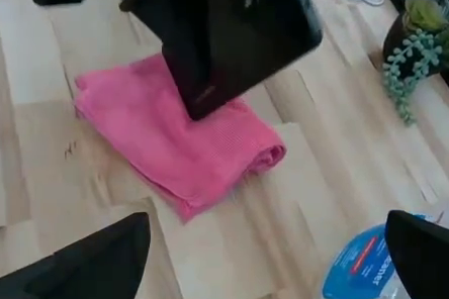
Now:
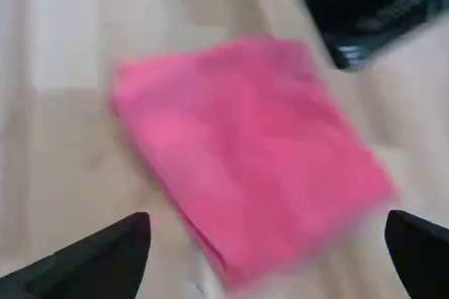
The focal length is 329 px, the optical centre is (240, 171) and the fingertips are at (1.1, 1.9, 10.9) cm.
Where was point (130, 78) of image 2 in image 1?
[88, 86]
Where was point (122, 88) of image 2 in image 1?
[84, 97]
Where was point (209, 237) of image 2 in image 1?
[163, 187]
